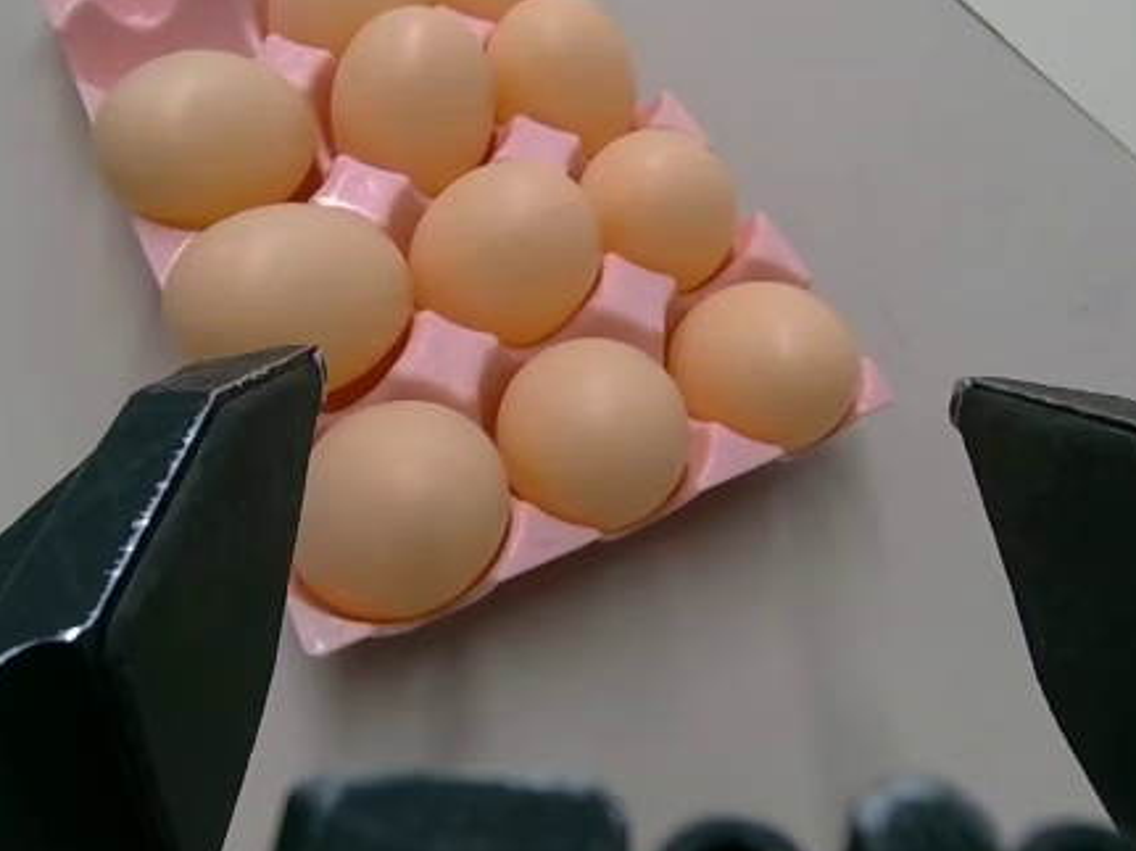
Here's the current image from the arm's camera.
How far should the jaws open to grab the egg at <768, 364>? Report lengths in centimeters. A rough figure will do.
4 centimeters wide.
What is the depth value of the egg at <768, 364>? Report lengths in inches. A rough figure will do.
That's 9 inches.
